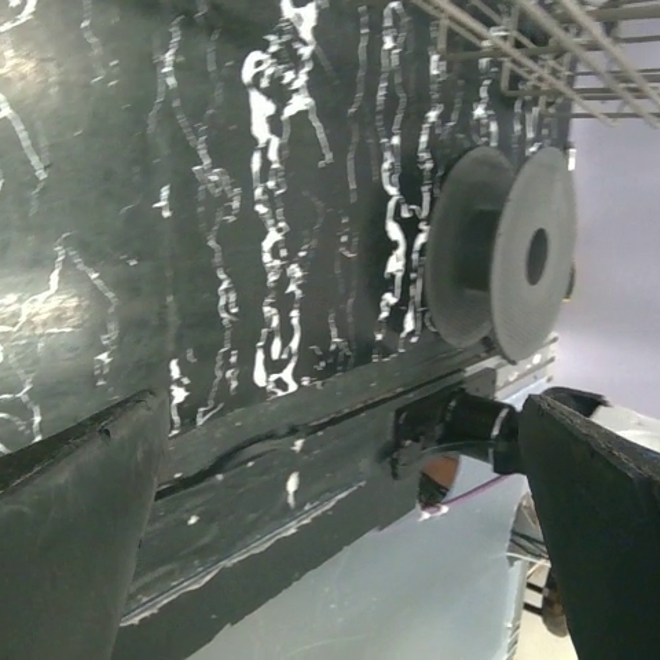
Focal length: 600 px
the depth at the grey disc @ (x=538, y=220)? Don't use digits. Fifty-four centimetres
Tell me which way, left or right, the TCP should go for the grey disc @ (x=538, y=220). Right
